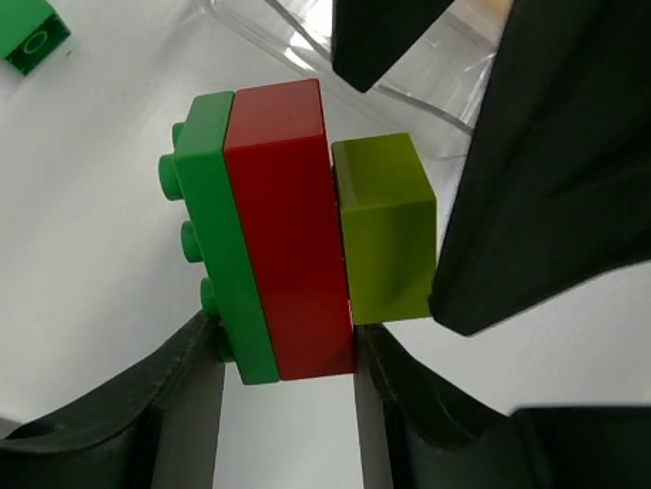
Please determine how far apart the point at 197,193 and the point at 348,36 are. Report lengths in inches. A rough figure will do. 3
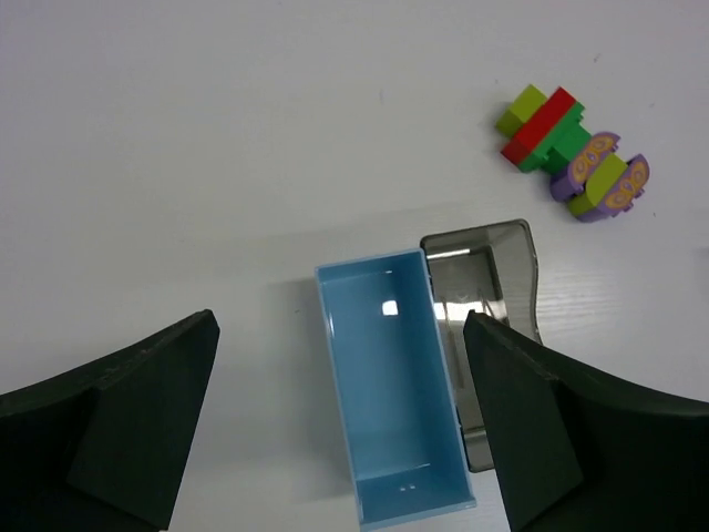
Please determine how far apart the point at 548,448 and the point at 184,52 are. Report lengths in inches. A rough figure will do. 16
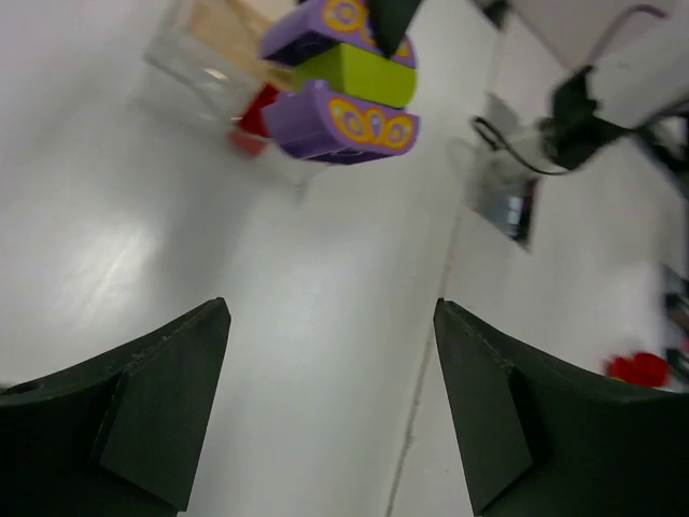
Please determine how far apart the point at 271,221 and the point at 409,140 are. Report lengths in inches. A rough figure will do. 9
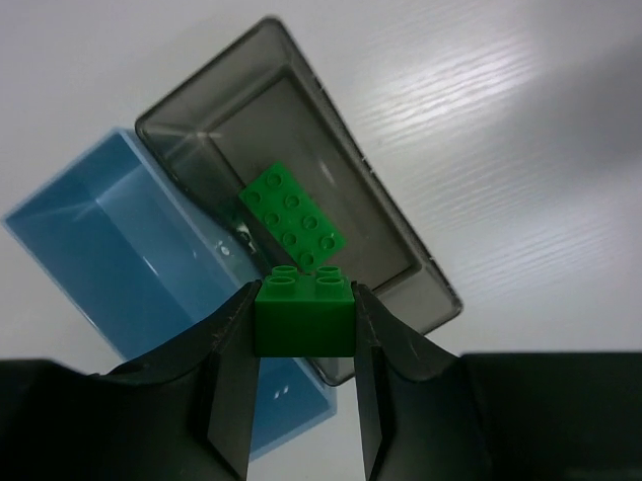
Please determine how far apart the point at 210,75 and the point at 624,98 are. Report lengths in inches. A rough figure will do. 9
